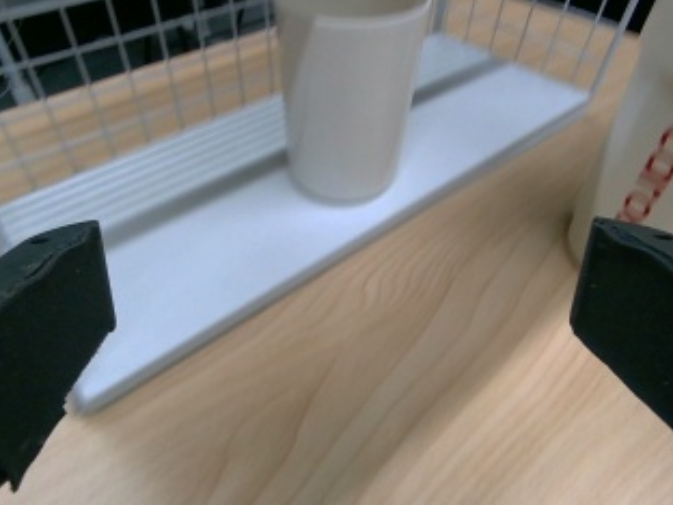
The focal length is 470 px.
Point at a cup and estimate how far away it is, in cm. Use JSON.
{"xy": [350, 29], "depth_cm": 19.5}
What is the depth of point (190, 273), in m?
0.238
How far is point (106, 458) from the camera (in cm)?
18.7
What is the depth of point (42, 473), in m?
0.183
